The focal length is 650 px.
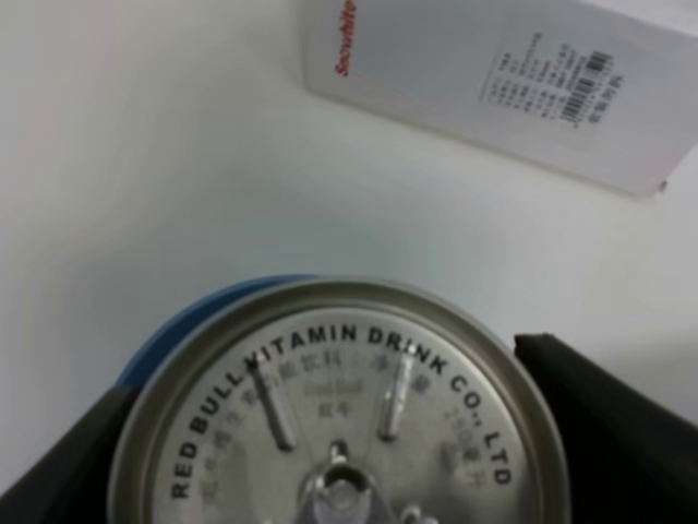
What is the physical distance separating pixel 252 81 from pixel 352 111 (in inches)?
1.92

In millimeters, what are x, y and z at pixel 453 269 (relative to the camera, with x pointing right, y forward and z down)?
(44, 270, 1)

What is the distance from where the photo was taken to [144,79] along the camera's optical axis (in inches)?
11.84

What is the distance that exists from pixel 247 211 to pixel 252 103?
5.4 centimetres

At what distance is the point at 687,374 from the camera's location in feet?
0.845

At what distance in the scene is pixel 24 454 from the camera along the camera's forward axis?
23.8 cm

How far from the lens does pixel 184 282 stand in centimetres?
26.5

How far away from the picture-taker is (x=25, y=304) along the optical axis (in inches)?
10.20

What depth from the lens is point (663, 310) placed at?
26.7 centimetres

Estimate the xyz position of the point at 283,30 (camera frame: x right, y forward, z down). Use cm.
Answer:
(-3.0, 31.2, -11.1)

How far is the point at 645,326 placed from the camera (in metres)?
0.264

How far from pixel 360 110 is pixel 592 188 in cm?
10.7

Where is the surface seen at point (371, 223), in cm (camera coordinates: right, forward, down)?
(1.1, 27.8, -1.8)

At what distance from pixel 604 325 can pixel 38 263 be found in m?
0.228

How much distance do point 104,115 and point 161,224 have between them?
2.39 inches

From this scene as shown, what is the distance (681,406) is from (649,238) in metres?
0.069

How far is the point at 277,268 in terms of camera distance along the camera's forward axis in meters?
0.268

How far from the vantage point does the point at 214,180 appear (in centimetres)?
28.4
